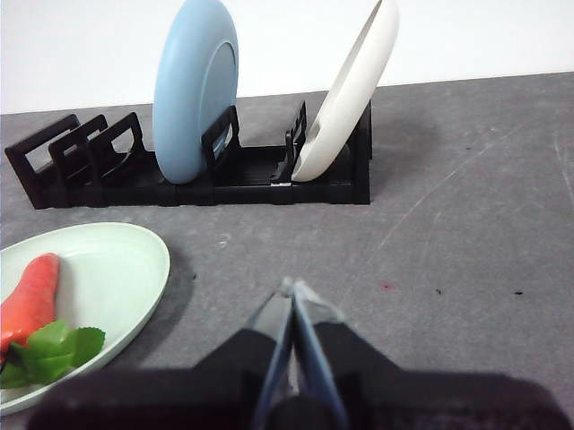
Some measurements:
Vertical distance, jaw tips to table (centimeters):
12
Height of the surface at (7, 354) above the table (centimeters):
3
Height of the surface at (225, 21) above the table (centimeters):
17
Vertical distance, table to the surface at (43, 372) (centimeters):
2
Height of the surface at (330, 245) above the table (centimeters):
0
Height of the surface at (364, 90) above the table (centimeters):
12
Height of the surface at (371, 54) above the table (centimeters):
14
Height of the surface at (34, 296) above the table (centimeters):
3
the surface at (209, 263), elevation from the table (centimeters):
0
